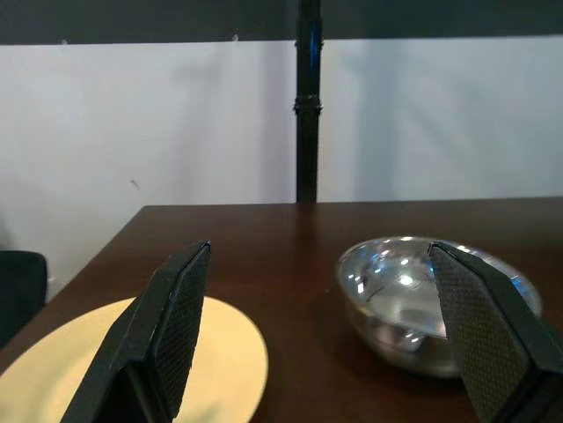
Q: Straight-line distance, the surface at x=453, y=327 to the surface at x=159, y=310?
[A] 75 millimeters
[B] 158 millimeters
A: [A]
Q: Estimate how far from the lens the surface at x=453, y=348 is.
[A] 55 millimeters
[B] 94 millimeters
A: [B]
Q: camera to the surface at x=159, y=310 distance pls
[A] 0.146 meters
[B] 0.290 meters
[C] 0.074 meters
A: [C]
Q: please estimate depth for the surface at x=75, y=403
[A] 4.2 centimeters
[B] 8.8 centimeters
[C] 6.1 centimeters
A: [C]
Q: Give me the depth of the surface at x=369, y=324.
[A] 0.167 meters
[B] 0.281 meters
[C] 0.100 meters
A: [B]
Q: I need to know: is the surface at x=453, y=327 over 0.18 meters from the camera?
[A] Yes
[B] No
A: [B]
